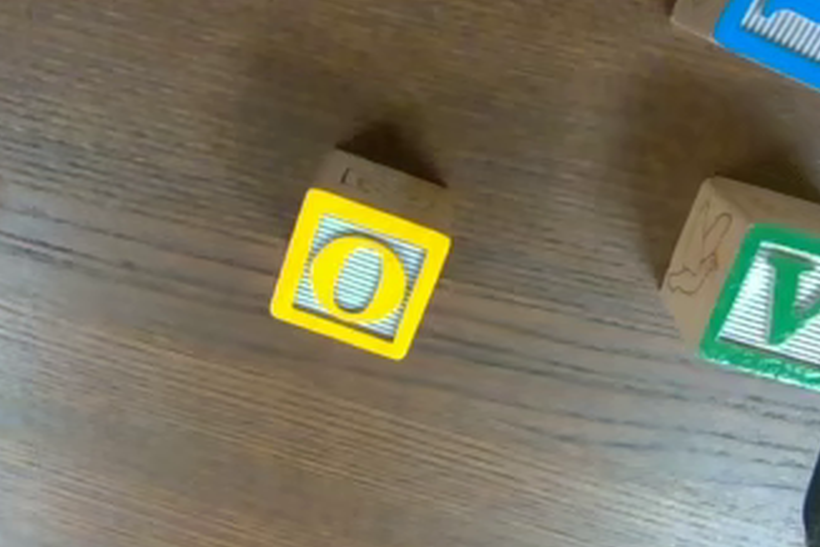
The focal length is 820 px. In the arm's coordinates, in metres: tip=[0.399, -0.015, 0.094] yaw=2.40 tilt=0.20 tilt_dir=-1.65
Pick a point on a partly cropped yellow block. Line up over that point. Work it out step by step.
Partly cropped yellow block: pixel (367, 249)
Spot straight below the gripper: (397, 272)
Gap right in the image: about -0.006 m
Gap up in the image: about 0.005 m
Image right, in the arm's axes = (cos(yaw), sin(yaw)) = (cos(2.40), sin(2.40)) = (-0.737, 0.675)
Image up, in the arm's axes = (-sin(yaw), cos(yaw)) = (-0.675, -0.737)
Move = gap right * image right + gap up * image up = -0.006 * (-0.737, 0.675) + 0.005 * (-0.675, -0.737) = (0.001, -0.008) m
New position = tip + move = (0.399, -0.015) + (0.001, -0.008) = (0.400, -0.023) m
Length of the move = sqrt(0.001^2 + (-0.008)^2) = 0.008 m
Lined up before the move (within 0.02 m)? 0.008 < 0.02, so yes
